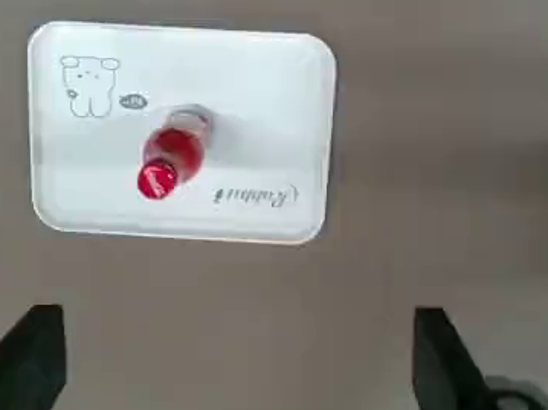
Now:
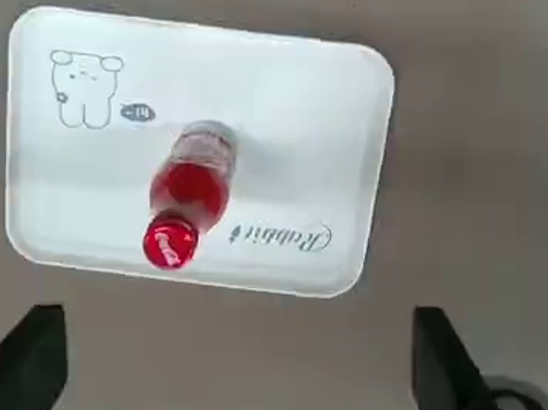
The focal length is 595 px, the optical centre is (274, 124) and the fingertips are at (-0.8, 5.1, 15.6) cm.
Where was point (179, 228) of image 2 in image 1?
[163, 168]
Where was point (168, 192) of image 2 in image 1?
[155, 146]
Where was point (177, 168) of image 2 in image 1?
[163, 132]
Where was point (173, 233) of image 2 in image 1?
[159, 172]
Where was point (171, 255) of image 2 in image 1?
[158, 188]
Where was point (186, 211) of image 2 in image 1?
[169, 158]
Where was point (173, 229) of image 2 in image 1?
[158, 168]
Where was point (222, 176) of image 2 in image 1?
[198, 138]
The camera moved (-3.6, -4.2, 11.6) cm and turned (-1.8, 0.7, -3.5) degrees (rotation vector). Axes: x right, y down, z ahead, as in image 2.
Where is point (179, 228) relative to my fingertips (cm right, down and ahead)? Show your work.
In image 1: (163, 168)
Lens distortion: small
Corrected for the turn = (163, 168) rotated by (1.8, -0.7, 3.5) degrees = (154, 142)
Parallax in y = 142 − 228 = -86 px
Pixels from centre = 142 − 124 = 18 px
Depth = (focal length × move down − pixels from centre × move ahead) ÷ parallax = (595 × (-4.2) − 18 × 11.6) ÷ (-86) = (-2499 − 208.8) ÷ (-86) = -2707.8 ÷ (-86) = 31.5 cm
Right of the camera = (x − centre x) × depth ÷ focal length = (179 − 274) × 31.5 ÷ 595 = -5.0 cm
Down from the camera = (y − centre y) × depth ÷ focal length = (228 − 124) × 31.5 ÷ 595 = 5.5 cm
From the fingertips = (right, down, depth) − fingertips = (-5.0, 5.5, 31.5) − (-0.8, 5.1, 15.6) = (-4.2, 0.4, 15.9) cm
Between the fingers? no
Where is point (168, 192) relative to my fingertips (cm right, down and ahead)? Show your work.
In image 1: (155, 146)
Lens distortion: small
Corrected for the turn = (155, 146) rotated by (1.8, -0.7, 3.5) degrees = (147, 120)
Parallax in y = 120 − 192 = -72 px
Pixels from centre = 120 − 124 = -4 px
Depth = (focal length × move down − pixels from centre × move ahead) ÷ parallax = (595 × (-4.2) − (-4) × 11.6) ÷ (-72) = (-2499 − (-46.4)) ÷ (-72) = -2452.6 ÷ (-72) = 34.1 cm
Right of the camera = (x − centre x) × depth ÷ focal length = (168 − 274) × 34.1 ÷ 595 = -6.1 cm
Down from the camera = (y − centre y) × depth ÷ focal length = (192 − 124) × 34.1 ÷ 595 = 3.9 cm
From the fingertips = (right, down, depth) − fingertips = (-6.1, 3.9, 34.1) − (-0.8, 5.1, 15.6) = (-5.3, -1.2, 18.5) cm
Between the fingers? no
